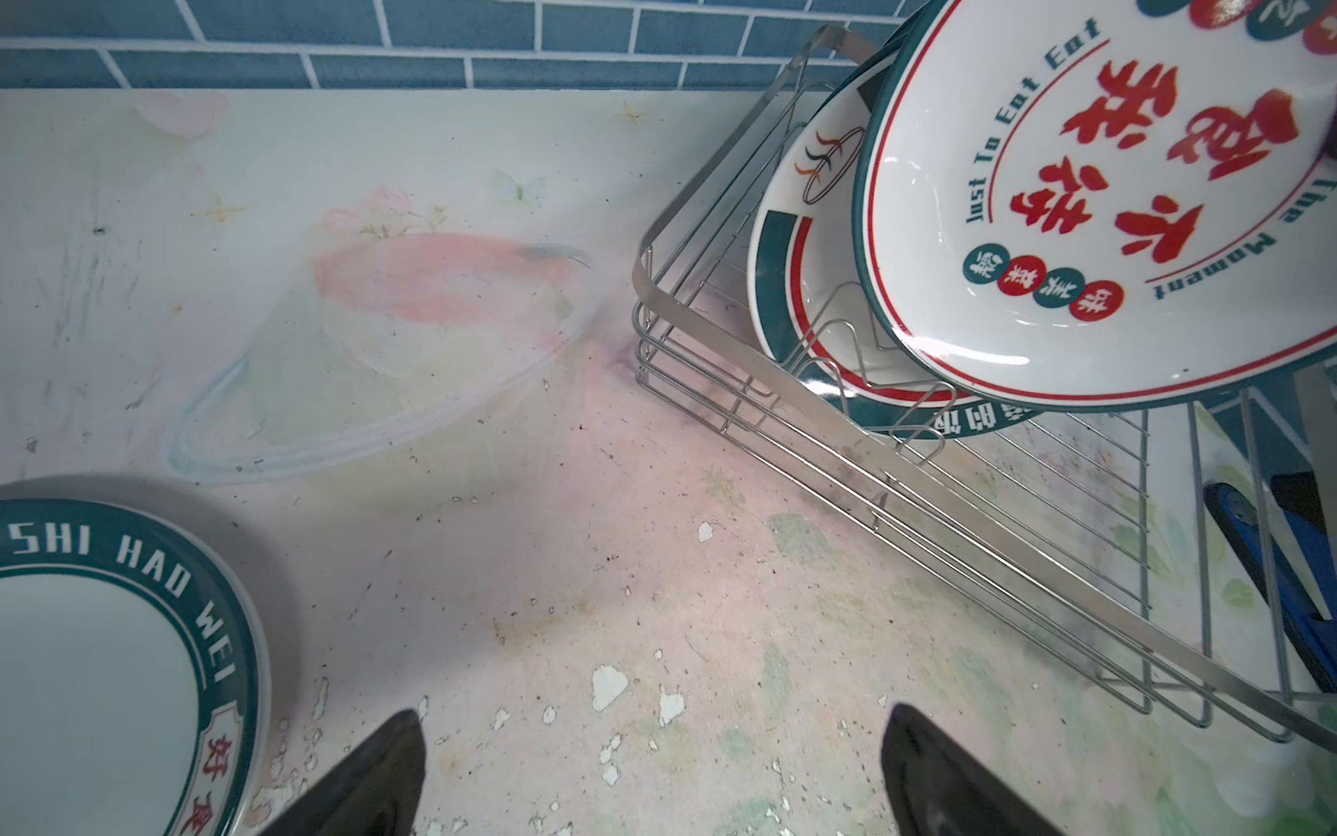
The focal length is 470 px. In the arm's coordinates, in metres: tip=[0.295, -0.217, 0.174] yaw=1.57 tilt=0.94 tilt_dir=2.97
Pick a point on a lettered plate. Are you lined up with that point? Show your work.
Lettered plate: at (805, 294)
Spot straight below the gripper: (570, 714)
Offset right in the picture ≈ 0.122 m
Offset up in the picture ≈ 0.215 m
Picture right, in the arm's axes = (cos(yaw), sin(yaw)) = (cos(1.57), sin(1.57)) = (0.001, 1.000)
Picture up, in the arm's axes = (-sin(yaw), cos(yaw)) = (-1.000, 0.001)
Move = offset right · picture right + offset up · picture up = 0.122 · (0.001, 1.000) + 0.215 · (-1.000, 0.001) = (-0.215, 0.122) m
Target = tip + move = (0.295, -0.217) + (-0.215, 0.122) = (0.080, -0.095) m
Length of the move = √((-0.215)² + 0.122²) = 0.247 m
Lined up (within 0.02 m)? 0.247 ≥ 0.02, so no
